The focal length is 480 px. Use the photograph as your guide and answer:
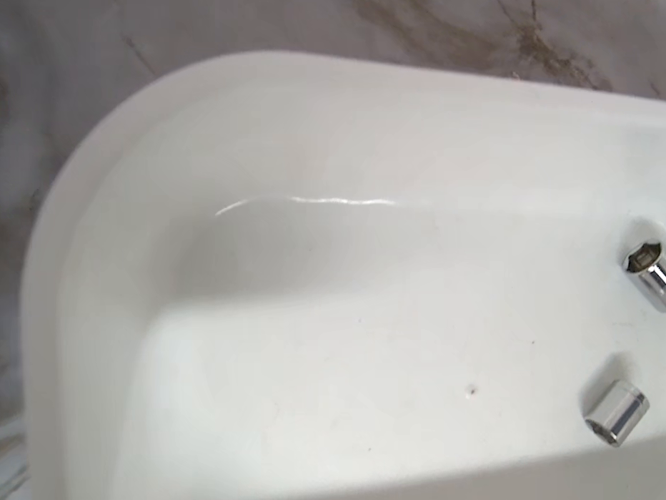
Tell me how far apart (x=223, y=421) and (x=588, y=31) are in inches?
7.46

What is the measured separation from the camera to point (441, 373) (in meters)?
0.170

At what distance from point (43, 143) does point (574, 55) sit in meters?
0.181

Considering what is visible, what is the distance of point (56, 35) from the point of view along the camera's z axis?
0.152 meters

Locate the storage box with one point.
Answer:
[231,126]

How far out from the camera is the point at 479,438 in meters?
0.173

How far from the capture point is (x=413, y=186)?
0.164m

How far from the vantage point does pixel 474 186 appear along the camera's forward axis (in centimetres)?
16.7

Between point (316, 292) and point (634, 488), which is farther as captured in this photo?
point (634, 488)

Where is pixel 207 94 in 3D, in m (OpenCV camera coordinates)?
(-0.021, -0.025, 0.095)

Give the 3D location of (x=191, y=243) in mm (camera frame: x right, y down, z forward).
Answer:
(-41, 0, 153)

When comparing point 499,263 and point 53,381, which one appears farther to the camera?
point 499,263

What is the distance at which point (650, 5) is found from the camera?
19.5 centimetres

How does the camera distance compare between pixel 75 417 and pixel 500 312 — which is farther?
pixel 500 312

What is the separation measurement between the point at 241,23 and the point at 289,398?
11.0cm

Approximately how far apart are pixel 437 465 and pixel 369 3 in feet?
0.499

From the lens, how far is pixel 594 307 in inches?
7.23

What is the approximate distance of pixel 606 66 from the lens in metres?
0.190
